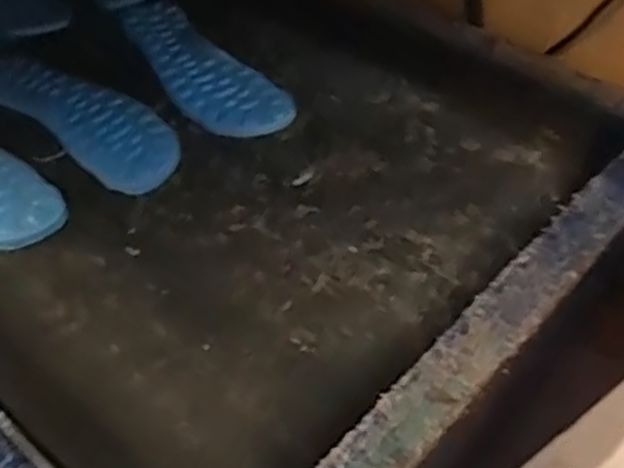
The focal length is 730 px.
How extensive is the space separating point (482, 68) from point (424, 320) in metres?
0.291

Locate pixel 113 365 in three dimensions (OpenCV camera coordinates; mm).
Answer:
(-129, 86, 478)

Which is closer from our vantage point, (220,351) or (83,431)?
(83,431)

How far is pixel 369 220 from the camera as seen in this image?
1.838 feet

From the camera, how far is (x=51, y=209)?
586 mm

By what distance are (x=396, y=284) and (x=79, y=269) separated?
0.755 feet

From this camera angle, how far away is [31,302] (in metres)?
0.505

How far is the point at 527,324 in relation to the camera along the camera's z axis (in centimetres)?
47.8

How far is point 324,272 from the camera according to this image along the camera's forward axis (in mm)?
527

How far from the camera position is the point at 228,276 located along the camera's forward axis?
1.758 ft

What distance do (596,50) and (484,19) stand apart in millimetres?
112

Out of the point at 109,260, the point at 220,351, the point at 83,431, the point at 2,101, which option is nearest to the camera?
the point at 83,431

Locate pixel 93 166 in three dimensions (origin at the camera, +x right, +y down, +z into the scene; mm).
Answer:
(-180, -55, 616)

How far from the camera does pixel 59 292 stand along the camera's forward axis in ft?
1.697

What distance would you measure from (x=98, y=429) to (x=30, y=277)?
142mm

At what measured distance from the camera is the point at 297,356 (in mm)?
480

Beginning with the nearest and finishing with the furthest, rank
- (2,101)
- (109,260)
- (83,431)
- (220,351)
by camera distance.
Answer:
(83,431)
(220,351)
(109,260)
(2,101)

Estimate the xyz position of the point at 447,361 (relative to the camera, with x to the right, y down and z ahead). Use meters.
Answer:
(0.086, 0.081, 0.459)

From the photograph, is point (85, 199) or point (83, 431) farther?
point (85, 199)

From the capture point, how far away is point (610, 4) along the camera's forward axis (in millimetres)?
632

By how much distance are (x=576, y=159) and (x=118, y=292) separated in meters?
0.378

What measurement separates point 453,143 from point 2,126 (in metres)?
0.409

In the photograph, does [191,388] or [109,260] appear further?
[109,260]
